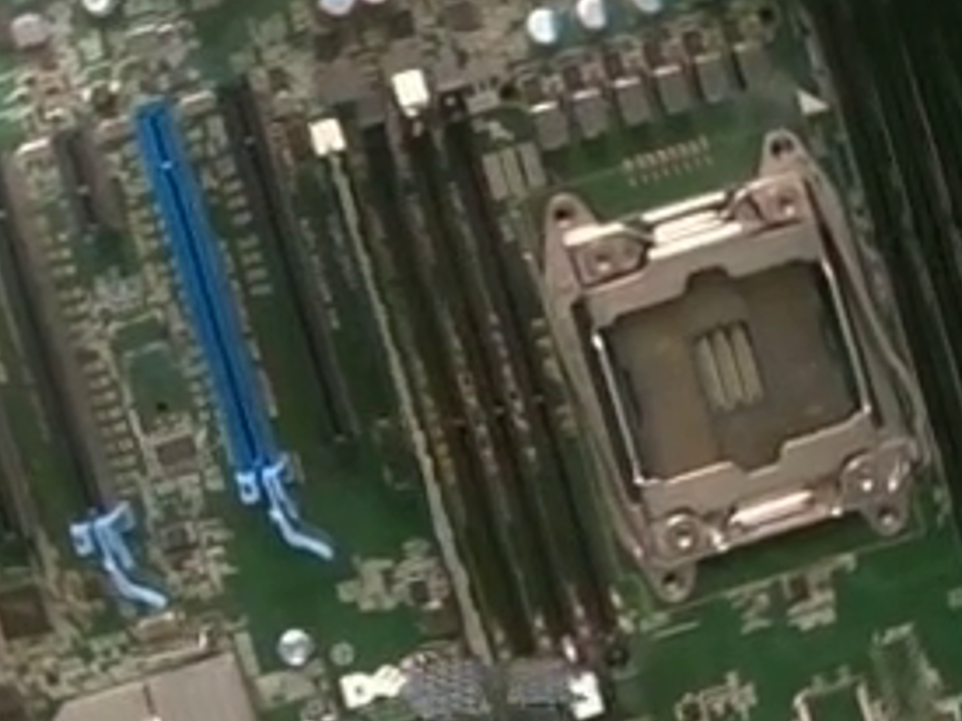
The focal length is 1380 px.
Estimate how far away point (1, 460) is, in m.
0.332
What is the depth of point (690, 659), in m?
0.344
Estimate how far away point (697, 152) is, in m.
0.343
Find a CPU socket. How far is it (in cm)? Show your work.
Pixel: (722, 334)
Edges: (687, 201), (785, 534)
Size in pixels = √((785 − 687)² + (534 − 201)²) = 347 px
True size ≈ 8.6 cm
Depth = focal length × true size / size in pixels = 1380 × 8.6 / 347 = 34.2 cm
